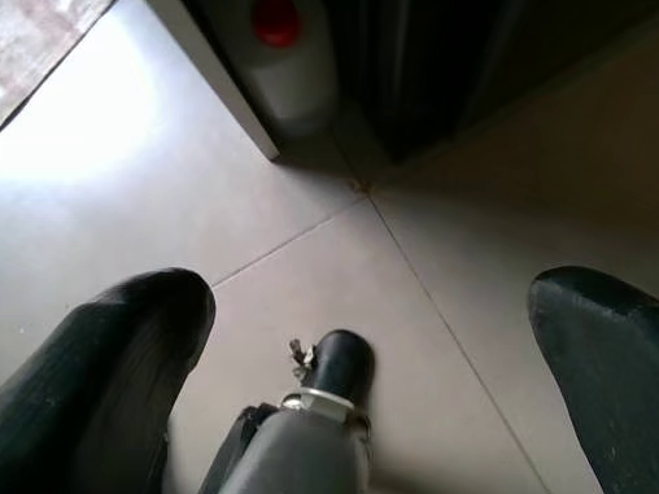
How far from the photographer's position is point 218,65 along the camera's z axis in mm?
422

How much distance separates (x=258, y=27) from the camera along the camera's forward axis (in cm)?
45.1

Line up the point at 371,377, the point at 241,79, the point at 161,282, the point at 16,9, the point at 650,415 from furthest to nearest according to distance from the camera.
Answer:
the point at 16,9 > the point at 371,377 > the point at 241,79 > the point at 161,282 > the point at 650,415

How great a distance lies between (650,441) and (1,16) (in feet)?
3.103

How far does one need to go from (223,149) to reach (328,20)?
27.3cm

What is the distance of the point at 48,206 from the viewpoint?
729mm

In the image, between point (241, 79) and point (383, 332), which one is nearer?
point (241, 79)

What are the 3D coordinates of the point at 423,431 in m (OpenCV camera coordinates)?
(0.117, 0.229, 0.651)

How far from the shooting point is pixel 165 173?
71.3 centimetres

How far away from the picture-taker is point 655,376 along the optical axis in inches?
2.64

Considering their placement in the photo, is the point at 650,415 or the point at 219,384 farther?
the point at 219,384

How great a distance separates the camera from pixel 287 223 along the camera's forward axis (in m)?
0.689

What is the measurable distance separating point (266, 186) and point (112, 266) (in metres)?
0.238

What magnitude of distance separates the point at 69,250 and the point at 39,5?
1.210ft

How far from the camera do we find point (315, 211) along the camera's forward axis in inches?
27.02

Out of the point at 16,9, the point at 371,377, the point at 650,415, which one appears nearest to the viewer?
the point at 650,415

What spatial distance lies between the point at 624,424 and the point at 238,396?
0.644 meters

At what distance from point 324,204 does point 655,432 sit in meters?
0.625

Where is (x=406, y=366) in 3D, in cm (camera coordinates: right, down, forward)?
(9.7, 15.0, 65.9)

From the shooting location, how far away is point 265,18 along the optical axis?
450 millimetres

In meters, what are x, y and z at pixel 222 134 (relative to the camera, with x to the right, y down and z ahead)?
(-0.145, -0.153, 0.708)

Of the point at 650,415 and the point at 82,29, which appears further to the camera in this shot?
the point at 82,29

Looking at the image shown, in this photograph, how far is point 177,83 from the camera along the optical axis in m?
0.722
